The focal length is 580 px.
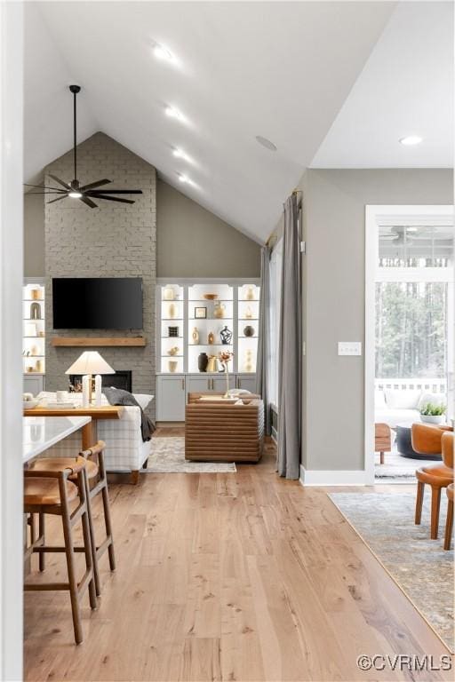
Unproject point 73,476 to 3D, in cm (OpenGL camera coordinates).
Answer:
(-70, -62, -266)

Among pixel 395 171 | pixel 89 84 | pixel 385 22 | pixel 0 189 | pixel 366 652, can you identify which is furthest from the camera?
pixel 89 84

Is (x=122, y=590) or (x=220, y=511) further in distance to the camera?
(x=220, y=511)

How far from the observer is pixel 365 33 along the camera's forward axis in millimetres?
2889

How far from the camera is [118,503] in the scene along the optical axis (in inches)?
178

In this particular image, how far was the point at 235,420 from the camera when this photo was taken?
6.00 meters

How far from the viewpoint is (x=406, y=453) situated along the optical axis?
622cm

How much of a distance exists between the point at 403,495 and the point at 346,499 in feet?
1.70

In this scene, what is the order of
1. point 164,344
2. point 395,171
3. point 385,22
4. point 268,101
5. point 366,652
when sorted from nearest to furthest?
point 366,652
point 385,22
point 268,101
point 395,171
point 164,344

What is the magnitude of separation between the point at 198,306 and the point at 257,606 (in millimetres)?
6991

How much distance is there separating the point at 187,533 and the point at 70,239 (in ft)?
21.1

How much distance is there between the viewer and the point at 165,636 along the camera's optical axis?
7.89 feet

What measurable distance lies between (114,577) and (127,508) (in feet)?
4.45

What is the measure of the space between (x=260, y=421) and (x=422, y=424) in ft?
8.51

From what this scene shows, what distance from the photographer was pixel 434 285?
5836 mm

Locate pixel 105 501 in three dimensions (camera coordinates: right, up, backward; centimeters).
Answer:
(-65, -86, -311)

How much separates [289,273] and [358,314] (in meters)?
0.80

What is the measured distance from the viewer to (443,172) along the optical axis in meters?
5.05

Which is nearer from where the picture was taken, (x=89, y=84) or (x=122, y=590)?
(x=122, y=590)

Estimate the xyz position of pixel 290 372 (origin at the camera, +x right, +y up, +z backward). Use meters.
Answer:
(0.58, -0.29, -5.40)

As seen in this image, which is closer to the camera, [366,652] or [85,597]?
[366,652]

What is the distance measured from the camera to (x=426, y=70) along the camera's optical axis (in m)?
3.21

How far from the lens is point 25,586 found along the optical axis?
2.51 metres
